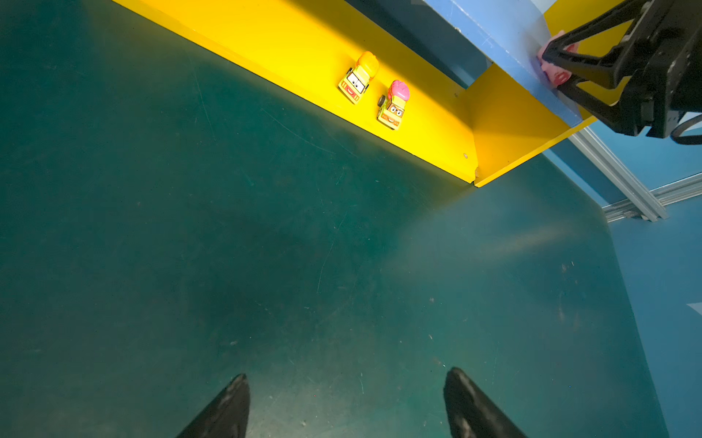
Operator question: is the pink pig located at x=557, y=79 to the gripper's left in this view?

no

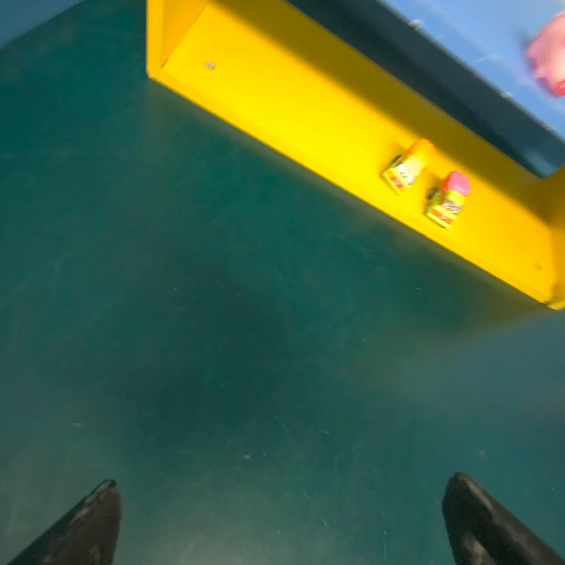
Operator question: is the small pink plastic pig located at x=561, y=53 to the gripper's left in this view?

no

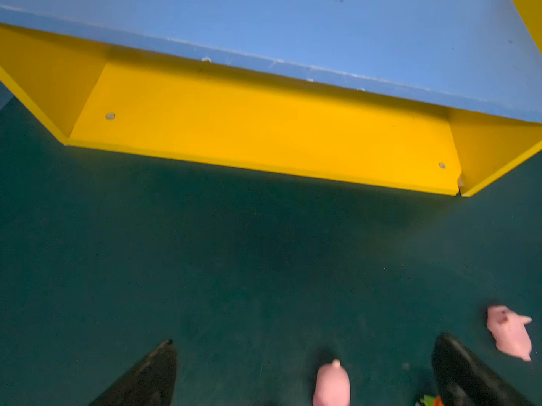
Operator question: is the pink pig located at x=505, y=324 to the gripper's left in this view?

no

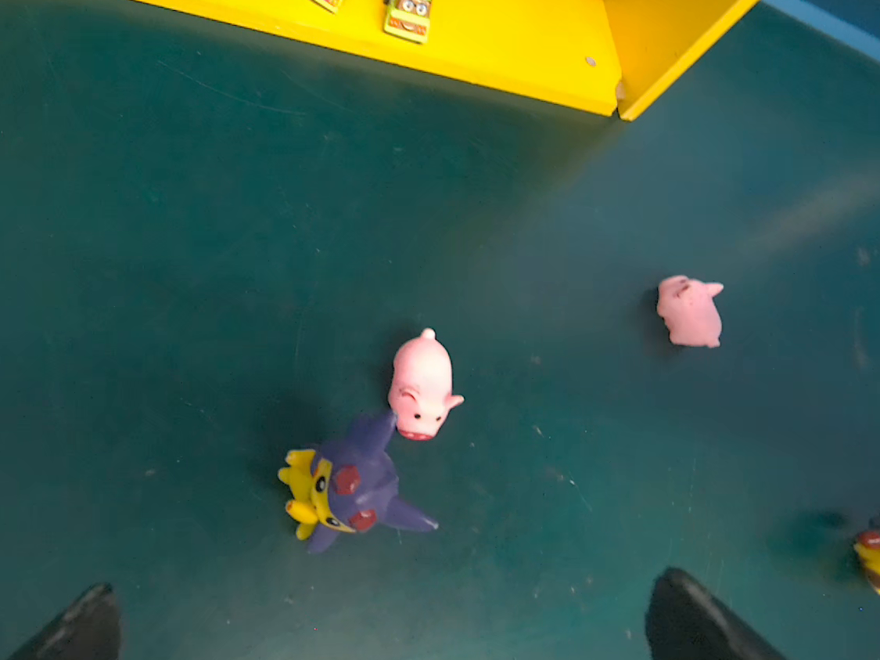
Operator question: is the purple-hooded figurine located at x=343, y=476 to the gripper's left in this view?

yes

